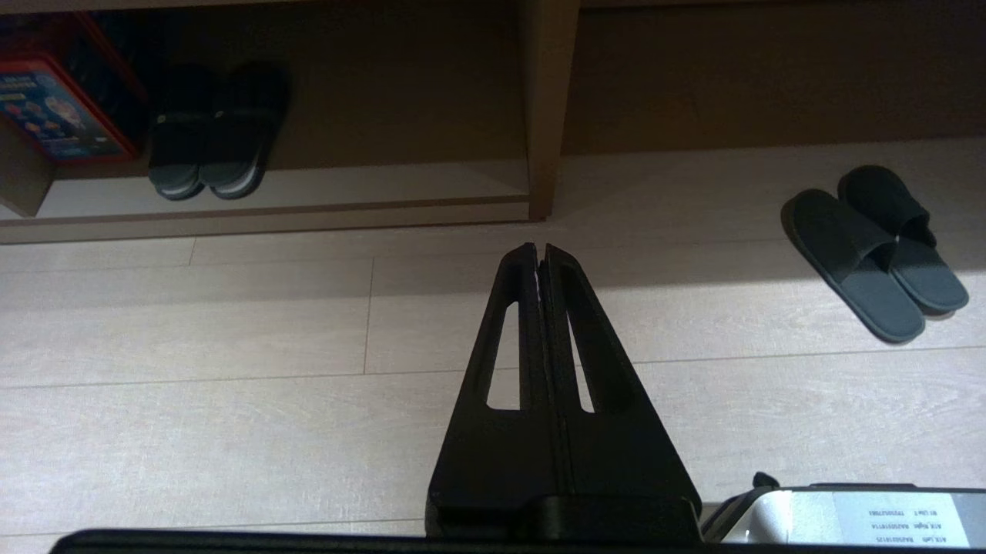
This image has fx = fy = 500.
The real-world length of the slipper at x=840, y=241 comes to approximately 11 inches.
